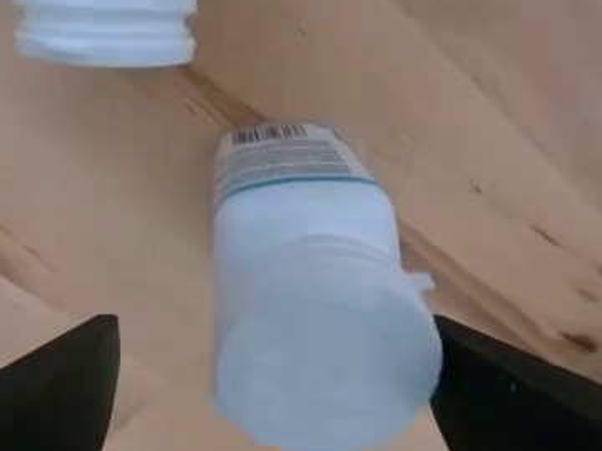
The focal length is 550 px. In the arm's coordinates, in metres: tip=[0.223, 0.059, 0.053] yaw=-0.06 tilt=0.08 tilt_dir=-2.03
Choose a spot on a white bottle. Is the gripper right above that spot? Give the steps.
White bottle: pixel (320, 299)
Where the gripper would land: (274, 336)
Offset right in the image ≈ 0.006 m
Offset up in the image ≈ 0.018 m
Image right, in the arm's axes = (cos(yaw), sin(yaw)) = (cos(-0.06), sin(-0.06)) = (0.998, -0.060)
Image up, in the arm's axes = (-sin(yaw), cos(yaw)) = (0.060, 0.998)
Move = offset right × image right + offset up × image up = 0.006 × (0.998, -0.060) + 0.018 × (0.060, 0.998) = (0.007, 0.018) m
Goal = tip + move = (0.223, 0.059) + (0.007, 0.018) = (0.230, 0.077) m
Length of the move = √(0.007² + 0.018²) = 0.019 m
Lined up (within 0.02 m)? 0.019 < 0.02, so yes
